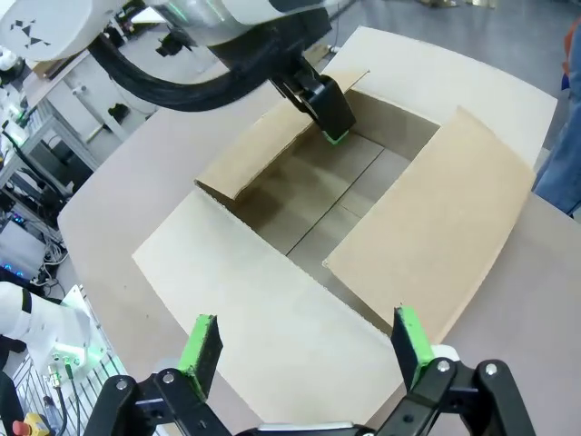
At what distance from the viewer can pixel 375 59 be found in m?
0.436

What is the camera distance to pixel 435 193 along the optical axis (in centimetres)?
28.8

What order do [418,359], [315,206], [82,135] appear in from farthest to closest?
[82,135]
[315,206]
[418,359]

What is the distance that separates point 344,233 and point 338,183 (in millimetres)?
84

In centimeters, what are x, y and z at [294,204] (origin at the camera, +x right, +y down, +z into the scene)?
(0.5, -3.1, 47.9)

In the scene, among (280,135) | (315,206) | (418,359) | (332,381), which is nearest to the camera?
(418,359)

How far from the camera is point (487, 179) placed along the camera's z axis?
0.288m

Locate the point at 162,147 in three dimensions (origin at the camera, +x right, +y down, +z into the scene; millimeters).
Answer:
(-272, -167, 648)

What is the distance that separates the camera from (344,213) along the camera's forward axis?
1.478 ft

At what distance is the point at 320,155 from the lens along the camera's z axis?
1.682ft

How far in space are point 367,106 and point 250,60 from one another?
0.296 m

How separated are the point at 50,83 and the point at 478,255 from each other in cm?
202.9

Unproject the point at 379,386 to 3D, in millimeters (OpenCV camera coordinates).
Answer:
(76, 136, 249)

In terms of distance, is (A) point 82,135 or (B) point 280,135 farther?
(A) point 82,135

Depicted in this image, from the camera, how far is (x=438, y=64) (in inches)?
15.26

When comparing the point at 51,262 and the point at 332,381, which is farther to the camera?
the point at 51,262

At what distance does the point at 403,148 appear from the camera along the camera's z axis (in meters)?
0.456

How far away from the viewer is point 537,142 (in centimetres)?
30.0

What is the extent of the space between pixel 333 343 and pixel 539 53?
2.542 metres

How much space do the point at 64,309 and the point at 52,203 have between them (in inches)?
57.87

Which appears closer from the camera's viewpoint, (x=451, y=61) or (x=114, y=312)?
(x=451, y=61)

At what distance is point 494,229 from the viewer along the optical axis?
0.895 feet

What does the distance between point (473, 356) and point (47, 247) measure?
2.315 metres
